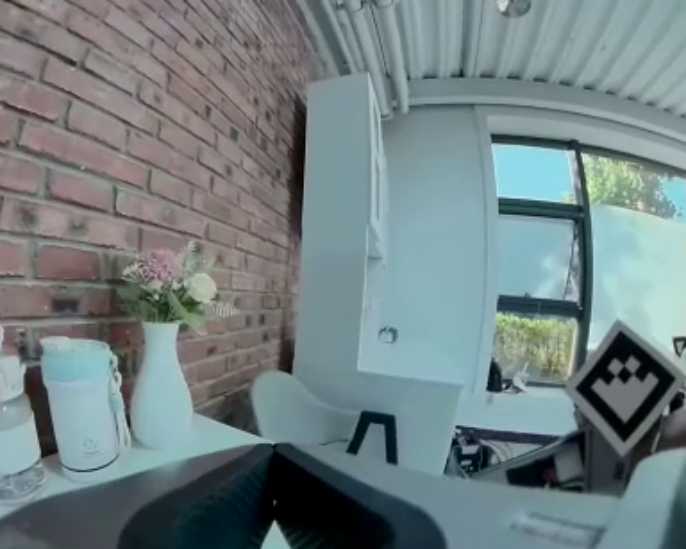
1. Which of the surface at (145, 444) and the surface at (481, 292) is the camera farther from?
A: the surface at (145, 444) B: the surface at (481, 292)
B
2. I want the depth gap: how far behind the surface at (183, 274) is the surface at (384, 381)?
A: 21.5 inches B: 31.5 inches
A
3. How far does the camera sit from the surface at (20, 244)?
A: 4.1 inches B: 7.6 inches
B
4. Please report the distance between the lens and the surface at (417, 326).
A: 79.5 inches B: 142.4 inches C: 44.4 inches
A
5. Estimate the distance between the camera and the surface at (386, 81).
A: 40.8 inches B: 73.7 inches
B
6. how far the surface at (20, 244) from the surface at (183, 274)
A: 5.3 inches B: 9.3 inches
B
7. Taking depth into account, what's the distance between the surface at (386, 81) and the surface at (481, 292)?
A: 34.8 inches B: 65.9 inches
B
